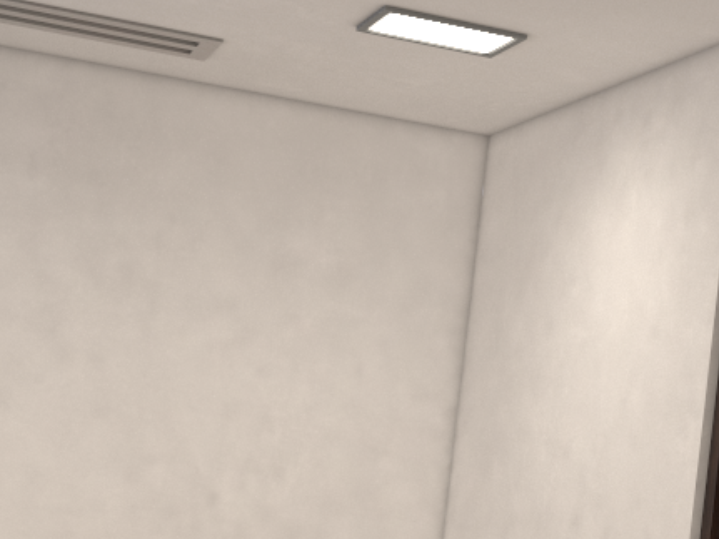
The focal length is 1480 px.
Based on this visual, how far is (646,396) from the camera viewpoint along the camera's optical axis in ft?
16.8

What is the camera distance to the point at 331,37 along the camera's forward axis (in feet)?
18.2

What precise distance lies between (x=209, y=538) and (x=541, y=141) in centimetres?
223

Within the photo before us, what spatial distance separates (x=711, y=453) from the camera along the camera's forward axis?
4.72 meters

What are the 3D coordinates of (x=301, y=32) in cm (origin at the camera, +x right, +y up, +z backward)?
(-21, 86, -551)

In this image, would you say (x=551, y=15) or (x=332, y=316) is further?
(x=332, y=316)

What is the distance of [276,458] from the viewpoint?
21.4 feet

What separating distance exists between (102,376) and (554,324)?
194 centimetres

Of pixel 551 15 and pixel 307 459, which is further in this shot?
pixel 307 459

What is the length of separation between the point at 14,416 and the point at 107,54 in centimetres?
156

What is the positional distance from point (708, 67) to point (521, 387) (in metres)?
1.67

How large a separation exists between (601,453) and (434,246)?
5.67ft

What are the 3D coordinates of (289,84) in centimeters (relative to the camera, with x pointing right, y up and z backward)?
(-30, 78, -636)

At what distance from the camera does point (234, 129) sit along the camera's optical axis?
657cm

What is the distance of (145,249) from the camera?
6.41 metres

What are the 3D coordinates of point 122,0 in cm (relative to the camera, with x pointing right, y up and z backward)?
(-84, 95, -538)

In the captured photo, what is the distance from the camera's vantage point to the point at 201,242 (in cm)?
649

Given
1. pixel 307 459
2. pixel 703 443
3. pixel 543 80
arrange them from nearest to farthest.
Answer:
pixel 703 443 → pixel 543 80 → pixel 307 459

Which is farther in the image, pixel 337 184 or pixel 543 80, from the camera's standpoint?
pixel 337 184

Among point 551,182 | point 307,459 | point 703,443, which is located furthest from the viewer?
point 307,459

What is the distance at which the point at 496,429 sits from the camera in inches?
249

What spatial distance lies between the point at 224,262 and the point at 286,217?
0.35 m

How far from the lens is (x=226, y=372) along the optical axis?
6.48 metres
